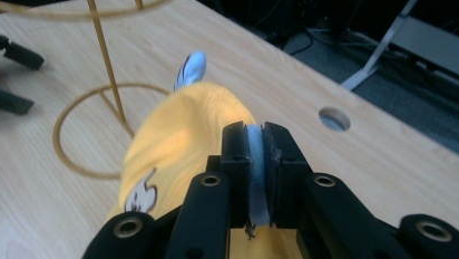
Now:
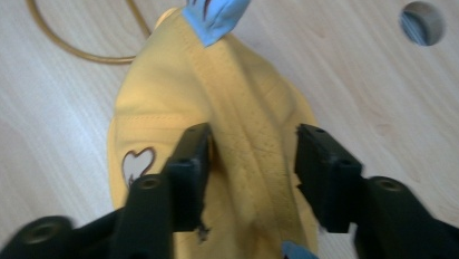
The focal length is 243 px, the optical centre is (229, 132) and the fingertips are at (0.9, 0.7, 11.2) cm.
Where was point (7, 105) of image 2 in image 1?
[23, 227]
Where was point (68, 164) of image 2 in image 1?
out of view
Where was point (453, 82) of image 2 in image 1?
[372, 150]
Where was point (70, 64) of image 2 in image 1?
[85, 184]
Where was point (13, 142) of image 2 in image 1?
out of view
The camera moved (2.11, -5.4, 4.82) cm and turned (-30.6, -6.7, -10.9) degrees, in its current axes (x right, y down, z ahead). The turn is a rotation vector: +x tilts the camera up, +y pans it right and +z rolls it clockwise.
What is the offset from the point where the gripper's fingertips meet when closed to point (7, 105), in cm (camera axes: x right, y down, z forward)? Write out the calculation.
In image 1: (23, 227)
Lens distortion: small
Without the rotation = (23, 227) rotated by (30.6, 6.7, 10.9) degrees = (70, 57)
Disparity in x = 70 - 7 = 63 px
Pixels from centre = 70 - 229 = -159 px
Depth = (focal length · move right - pixels from centre · move ahead) / disparity = (243 · 2.11 - (-159) · 4.82) / 63 = (512.73 - (-766.38)) / 63 = 1279.11 / 63 = 20.3 cm
Right of the camera ≈ -18.7 cm
Down from the camera ≈ -2.3 cm
Offset = (right, down, depth) - fingertips = (-18.7, -2.3, 20.3) - (0.9, 0.7, 11.2) = (-19.6, -3.0, 9.1) cm
Between the fingers? no
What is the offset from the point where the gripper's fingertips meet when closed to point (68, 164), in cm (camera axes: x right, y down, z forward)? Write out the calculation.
In image 1: out of view, so can't triangulate
Depth ≈ 19.9 cm
Right of the camera = (x - centre x) · depth / focal length = (68 - 229) · 19.9 / 243 = -13.2 cm
Down from the camera = (y - centre y) · depth / focal length = (164 - 132) · 19.9 / 243 = 2.6 cm
Offset = (right, down, depth) - fingertips = (-13.2, 2.6, 19.9) - (0.9, 0.7, 11.2) = (-14.1, 1.9, 8.7) cm
Between the fingers? no
